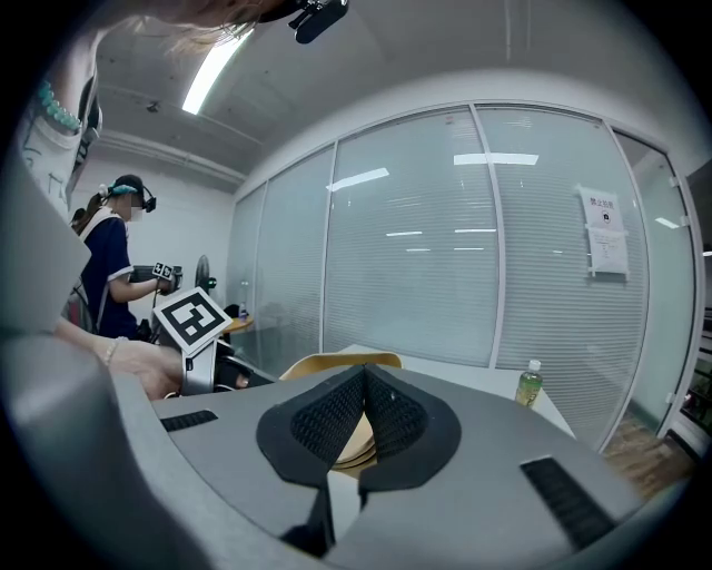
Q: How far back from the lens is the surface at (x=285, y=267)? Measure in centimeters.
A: 144.0 centimeters from the camera.
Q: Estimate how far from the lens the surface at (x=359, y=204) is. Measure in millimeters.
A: Looks like 1081 millimeters.
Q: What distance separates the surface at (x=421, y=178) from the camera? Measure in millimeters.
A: That's 879 millimeters.
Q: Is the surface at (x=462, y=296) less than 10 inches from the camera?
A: no
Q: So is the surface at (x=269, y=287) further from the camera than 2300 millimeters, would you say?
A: no
